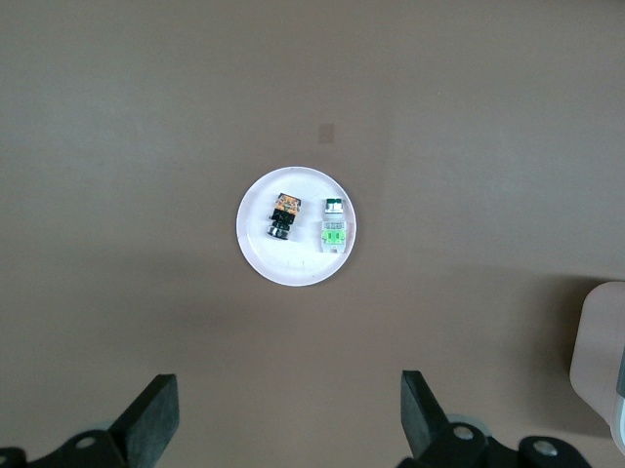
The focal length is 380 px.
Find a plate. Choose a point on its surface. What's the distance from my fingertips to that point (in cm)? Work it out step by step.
Where the fingertips would meet: pixel (291, 381), depth ≈ 16.4 cm
Plate: pixel (294, 262), depth ≈ 60.3 cm
Ahead = object depth − fingertip depth = 60.3 − 16.4 = 43.9 cm
Right of the fingertips ≈ -2.3 cm
Down from the fingertips ≈ -2.3 cm
Straight-line distance = √(ahead² + right² + down²) = √(43.9² + (-2.3)² + (-2.3)²) = 44.0 cm
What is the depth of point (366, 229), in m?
0.595
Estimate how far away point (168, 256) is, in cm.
60.9
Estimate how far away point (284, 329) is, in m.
0.613
